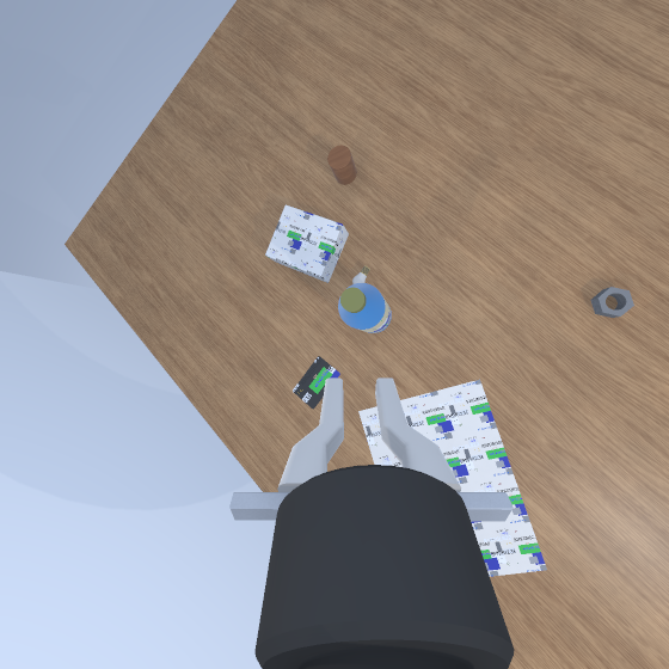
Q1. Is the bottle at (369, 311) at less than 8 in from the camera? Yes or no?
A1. No

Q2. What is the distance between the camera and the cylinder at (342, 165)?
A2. 20.5 in

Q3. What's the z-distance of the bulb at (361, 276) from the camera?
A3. 21.2 in

